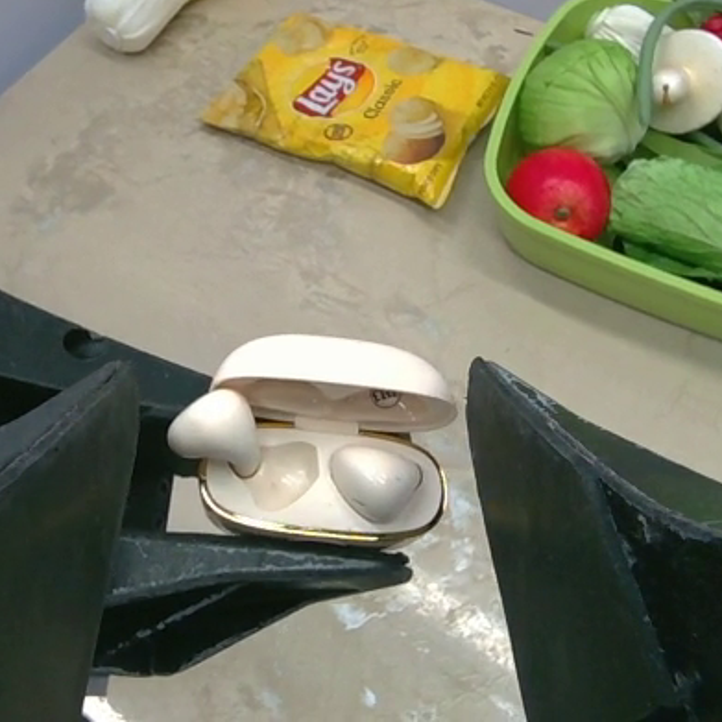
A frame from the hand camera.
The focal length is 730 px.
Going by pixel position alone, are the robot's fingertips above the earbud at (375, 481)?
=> yes
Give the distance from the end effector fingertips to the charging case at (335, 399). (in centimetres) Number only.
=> 1.3
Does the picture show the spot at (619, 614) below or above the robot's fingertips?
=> below
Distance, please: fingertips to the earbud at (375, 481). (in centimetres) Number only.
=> 2.6
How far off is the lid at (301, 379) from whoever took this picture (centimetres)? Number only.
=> 14.7
